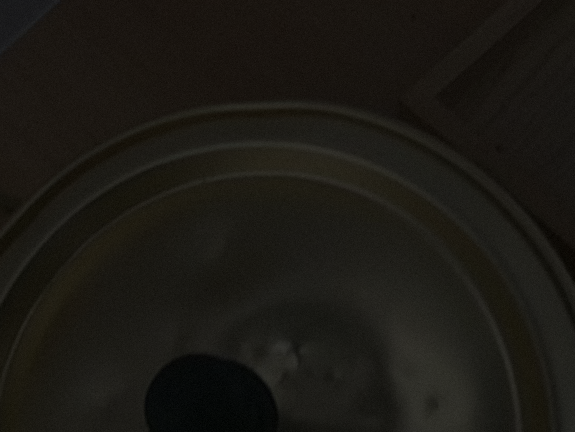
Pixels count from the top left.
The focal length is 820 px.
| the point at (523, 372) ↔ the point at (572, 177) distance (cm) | 10.1 |
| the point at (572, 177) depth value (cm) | 27.0 |
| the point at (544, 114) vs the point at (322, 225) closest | point at (322, 225) |
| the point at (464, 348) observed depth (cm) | 19.4 |
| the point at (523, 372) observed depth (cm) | 18.9 |
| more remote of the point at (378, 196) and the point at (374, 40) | point at (374, 40) |
